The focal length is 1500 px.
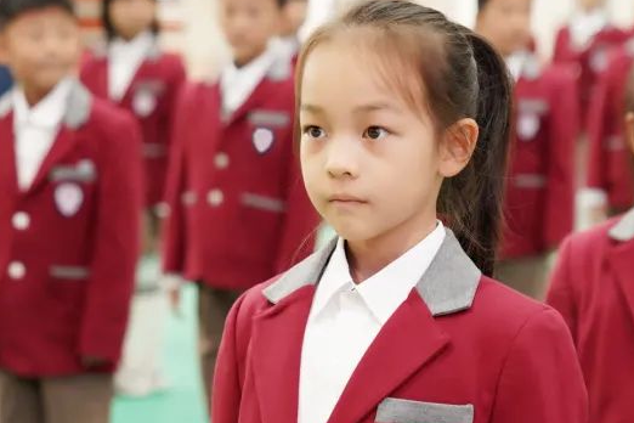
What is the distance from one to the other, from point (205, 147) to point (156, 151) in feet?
5.22

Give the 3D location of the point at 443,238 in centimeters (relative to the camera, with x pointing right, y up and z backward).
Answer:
(14, -3, -160)

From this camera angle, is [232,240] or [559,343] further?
[232,240]

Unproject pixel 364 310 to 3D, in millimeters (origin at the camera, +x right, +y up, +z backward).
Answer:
(51, -105, -1586)

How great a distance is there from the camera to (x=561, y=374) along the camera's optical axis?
154 centimetres

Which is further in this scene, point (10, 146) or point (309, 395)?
point (10, 146)

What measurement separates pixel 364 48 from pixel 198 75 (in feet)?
49.1

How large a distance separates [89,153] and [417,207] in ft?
6.86

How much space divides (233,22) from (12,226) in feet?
3.20

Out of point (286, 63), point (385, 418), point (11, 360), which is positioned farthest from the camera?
point (286, 63)

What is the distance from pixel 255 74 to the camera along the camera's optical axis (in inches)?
163

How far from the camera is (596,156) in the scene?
20.5 ft

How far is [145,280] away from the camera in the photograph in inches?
221

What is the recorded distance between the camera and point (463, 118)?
1577 millimetres

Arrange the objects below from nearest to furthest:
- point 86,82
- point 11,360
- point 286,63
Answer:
1. point 11,360
2. point 286,63
3. point 86,82

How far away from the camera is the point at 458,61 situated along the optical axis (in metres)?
1.57

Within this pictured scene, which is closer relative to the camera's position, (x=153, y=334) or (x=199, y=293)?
(x=199, y=293)

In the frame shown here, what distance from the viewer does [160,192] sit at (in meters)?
5.72

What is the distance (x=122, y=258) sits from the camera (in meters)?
3.54

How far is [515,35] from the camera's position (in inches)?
191

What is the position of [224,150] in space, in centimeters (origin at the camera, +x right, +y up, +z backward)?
(-26, 17, -414)

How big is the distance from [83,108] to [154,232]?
7.41ft

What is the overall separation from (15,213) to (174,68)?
234 centimetres
